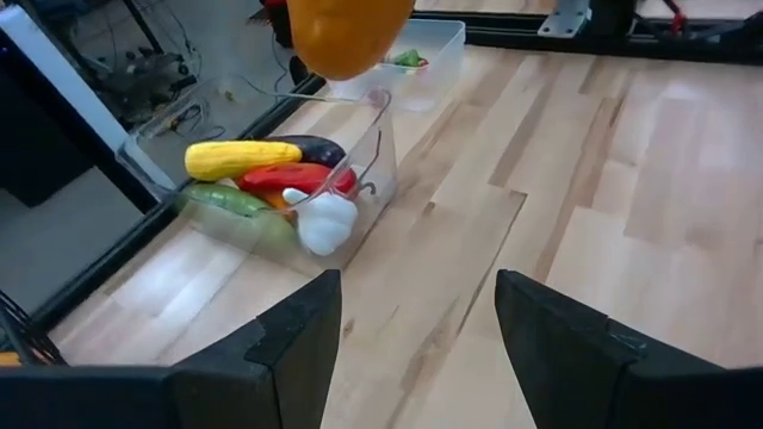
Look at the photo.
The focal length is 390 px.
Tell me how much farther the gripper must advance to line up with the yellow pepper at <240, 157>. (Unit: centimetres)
30.4cm
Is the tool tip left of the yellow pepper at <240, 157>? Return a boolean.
false
